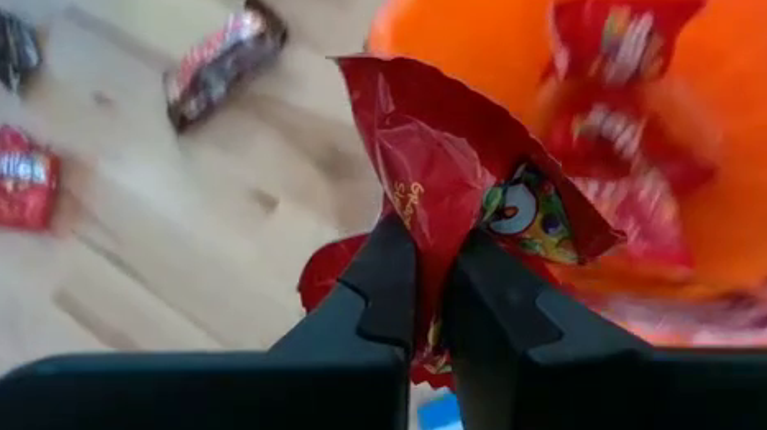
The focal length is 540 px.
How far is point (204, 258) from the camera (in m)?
0.316
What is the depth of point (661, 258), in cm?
18.7
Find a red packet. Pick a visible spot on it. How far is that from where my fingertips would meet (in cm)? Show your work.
Where the fingertips would meet: pixel (440, 245), depth ≈ 10.9 cm
Red packet: pixel (13, 204), depth ≈ 34.7 cm
Forward = object depth - fingertip depth = 34.7 - 10.9 = 23.8 cm
Right of the fingertips ≈ -25.5 cm
Down from the fingertips ≈ 1.5 cm
Total distance = √(forward² + right² + down²) = √(23.8² + (-25.5)² + 1.5²) = 34.9 cm
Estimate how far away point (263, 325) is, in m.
0.299
